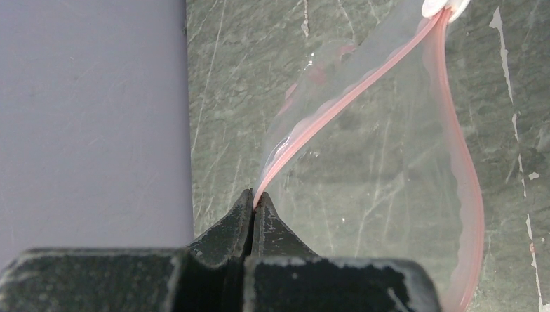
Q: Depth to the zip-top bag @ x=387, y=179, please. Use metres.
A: About 0.375m.
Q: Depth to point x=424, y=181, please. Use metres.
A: About 0.350m.
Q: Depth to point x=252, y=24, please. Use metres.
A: About 0.519m.
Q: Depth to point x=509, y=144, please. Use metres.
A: About 0.308m.
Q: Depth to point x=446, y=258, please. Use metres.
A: About 0.333m.
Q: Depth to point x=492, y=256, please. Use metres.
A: About 0.310m.
